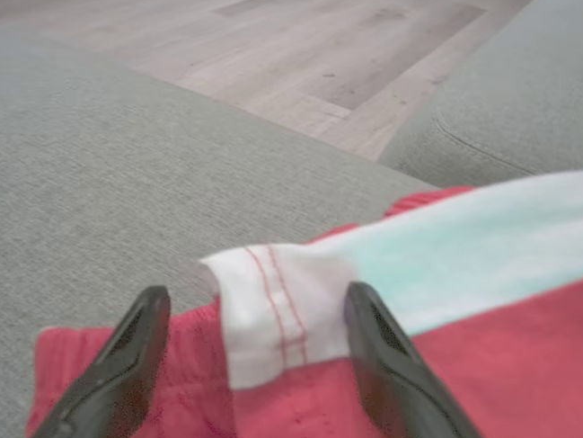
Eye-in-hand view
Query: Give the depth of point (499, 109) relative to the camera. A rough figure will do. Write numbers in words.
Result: forty-one centimetres
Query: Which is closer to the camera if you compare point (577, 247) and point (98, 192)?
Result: point (577, 247)
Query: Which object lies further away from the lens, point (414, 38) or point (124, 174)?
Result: point (414, 38)
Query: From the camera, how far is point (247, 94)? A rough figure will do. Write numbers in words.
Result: one hundred thirteen centimetres
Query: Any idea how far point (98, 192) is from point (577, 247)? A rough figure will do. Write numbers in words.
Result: eighteen centimetres
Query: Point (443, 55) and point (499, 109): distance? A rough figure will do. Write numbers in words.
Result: one hundred eighteen centimetres
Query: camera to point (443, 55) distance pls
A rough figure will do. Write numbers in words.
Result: one hundred forty-eight centimetres
